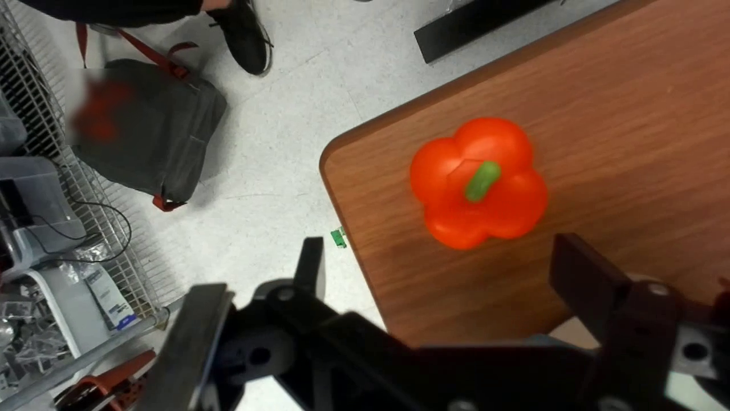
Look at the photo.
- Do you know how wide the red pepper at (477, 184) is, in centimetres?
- I'd say 4.0 cm.
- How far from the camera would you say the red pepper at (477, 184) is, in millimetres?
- Around 139 mm.
